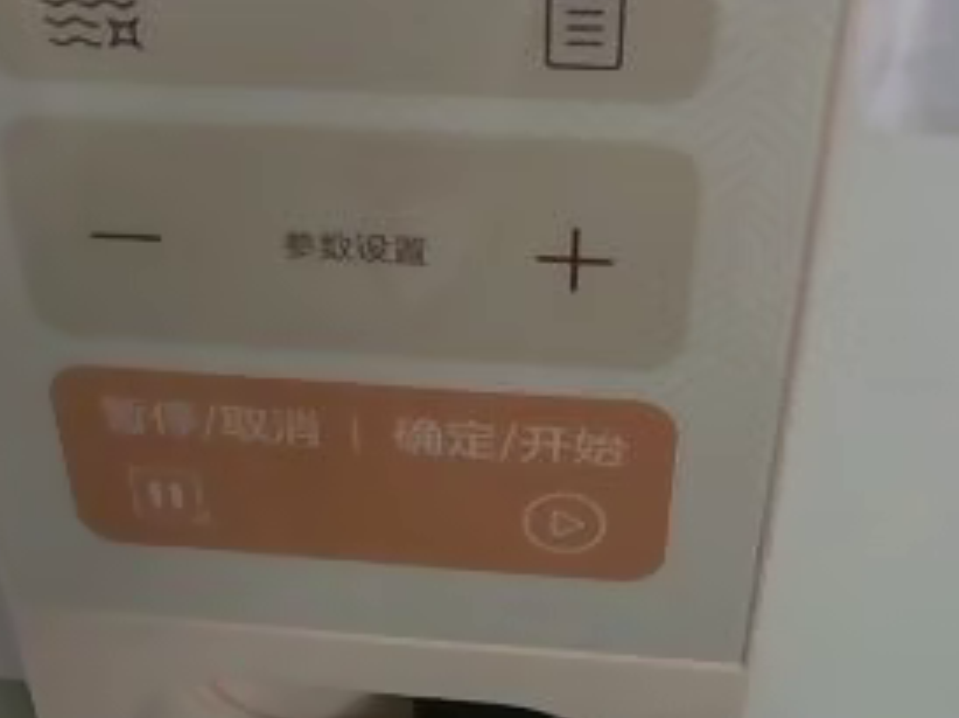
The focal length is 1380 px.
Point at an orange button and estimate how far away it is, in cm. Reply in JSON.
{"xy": [470, 481], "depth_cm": 13.0}
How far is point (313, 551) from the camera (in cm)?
13.8
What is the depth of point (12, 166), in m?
0.118
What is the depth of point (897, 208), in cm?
32.7
